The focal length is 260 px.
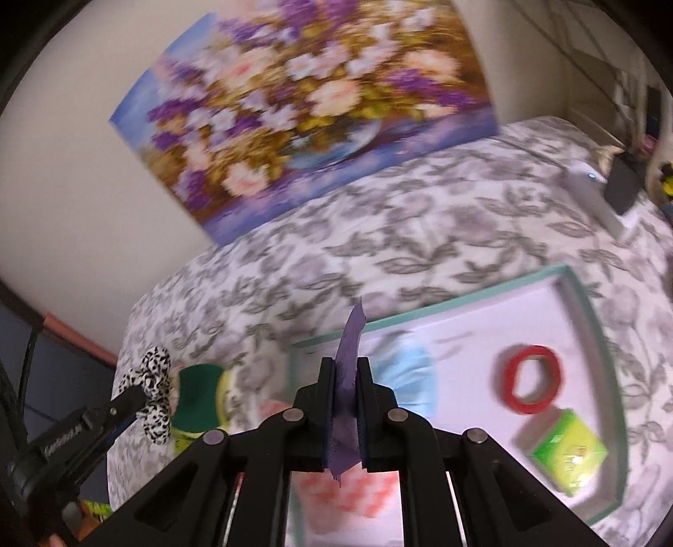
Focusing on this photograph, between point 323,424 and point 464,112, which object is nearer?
point 323,424

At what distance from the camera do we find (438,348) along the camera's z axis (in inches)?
8.60

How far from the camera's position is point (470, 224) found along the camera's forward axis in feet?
0.870

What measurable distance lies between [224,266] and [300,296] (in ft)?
0.728

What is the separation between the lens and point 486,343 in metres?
0.200

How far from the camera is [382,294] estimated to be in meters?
0.276

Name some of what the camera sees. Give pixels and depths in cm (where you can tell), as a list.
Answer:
- pink-and-white cloth (358, 488): 15.3 cm
- green packet (568, 452)
- blue face mask (414, 379): 19.9 cm
- teal-rimmed tray (585, 303)
- thin purple cloth (351, 349)
- flowered bedspread (421, 236): 28.8 cm

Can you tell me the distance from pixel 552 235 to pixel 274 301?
14.10 inches

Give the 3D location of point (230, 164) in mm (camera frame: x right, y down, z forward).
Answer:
(-187, -223, 367)

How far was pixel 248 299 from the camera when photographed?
1.227ft

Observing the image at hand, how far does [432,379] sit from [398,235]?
17.8 centimetres

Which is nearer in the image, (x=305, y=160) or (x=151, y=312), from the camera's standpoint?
(x=305, y=160)

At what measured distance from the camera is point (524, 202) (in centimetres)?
24.2

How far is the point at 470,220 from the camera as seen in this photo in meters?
0.267

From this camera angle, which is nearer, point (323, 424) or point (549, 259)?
point (323, 424)

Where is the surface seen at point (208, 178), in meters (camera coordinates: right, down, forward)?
(-0.236, -0.209, 0.381)

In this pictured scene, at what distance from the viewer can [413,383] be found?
0.196 meters

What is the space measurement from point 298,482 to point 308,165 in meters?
0.420
